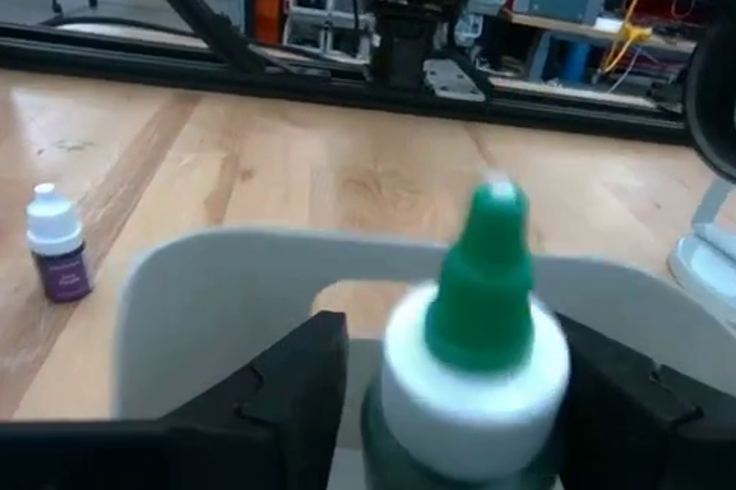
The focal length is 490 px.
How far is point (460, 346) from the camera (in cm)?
7.1
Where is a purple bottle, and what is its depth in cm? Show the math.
Position in the image: (56, 243)
Edge pixels: (45, 184), (68, 300)
Size in pixels = √((68 − 45)² + (300 − 184)²) = 118 px
True size ≈ 4.8 cm
Distance = focal length × true size ÷ size in pixels = 490 × 4.8 ÷ 118 = 19.9 cm
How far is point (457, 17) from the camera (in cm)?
43.8
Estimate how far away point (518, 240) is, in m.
0.067
